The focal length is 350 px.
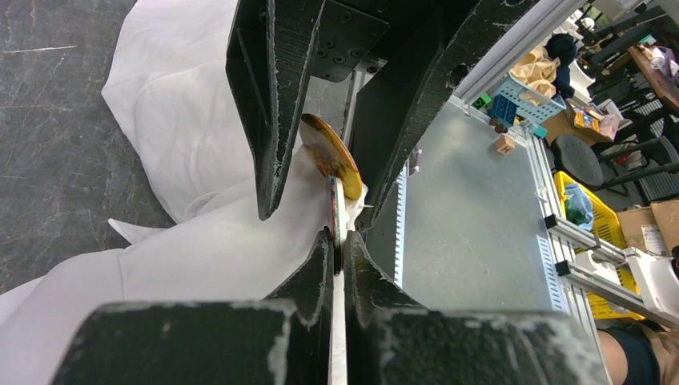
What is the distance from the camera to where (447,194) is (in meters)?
0.644

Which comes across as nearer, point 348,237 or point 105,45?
point 348,237

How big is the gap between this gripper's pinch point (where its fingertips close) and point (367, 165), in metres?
0.038

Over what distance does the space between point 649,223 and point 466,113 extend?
2.840ft

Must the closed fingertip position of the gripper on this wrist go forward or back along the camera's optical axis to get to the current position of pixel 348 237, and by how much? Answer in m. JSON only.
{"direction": "back", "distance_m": 0.021}

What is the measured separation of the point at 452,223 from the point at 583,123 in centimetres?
275.5

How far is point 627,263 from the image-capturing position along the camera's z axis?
2.685ft

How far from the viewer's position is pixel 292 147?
0.132 meters

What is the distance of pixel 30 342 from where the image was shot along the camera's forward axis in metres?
0.268

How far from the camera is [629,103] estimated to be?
11.971 ft

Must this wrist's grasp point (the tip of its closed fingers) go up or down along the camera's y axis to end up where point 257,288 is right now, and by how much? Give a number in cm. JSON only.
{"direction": "down", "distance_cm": 3.6}

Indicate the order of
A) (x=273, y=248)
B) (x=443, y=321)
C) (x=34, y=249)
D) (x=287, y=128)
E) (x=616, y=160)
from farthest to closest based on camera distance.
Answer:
1. (x=616, y=160)
2. (x=34, y=249)
3. (x=273, y=248)
4. (x=287, y=128)
5. (x=443, y=321)

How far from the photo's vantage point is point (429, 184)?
0.632 meters

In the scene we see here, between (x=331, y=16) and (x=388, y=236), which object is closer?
(x=331, y=16)

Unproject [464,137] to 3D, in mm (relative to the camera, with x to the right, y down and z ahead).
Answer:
(266, -126, 773)

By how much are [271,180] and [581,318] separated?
29.69 inches

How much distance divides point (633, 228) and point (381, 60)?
4.707 feet

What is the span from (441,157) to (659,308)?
1.886 feet

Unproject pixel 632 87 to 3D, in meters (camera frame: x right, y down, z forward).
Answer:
(3.096, -1.150, 3.695)

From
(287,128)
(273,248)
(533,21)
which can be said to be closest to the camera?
(287,128)

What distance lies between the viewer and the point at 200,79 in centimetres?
49.4

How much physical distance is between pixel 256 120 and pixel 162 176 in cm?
29.8

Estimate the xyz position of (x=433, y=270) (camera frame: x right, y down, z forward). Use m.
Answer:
(0.137, 0.119, 0.535)

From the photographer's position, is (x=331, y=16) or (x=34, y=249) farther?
(x=34, y=249)

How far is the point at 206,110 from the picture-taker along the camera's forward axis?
1.557ft

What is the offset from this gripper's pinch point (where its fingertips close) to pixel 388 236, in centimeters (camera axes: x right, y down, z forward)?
(6.8, 4.5, 37.4)

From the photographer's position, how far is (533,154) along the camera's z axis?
2.959 ft
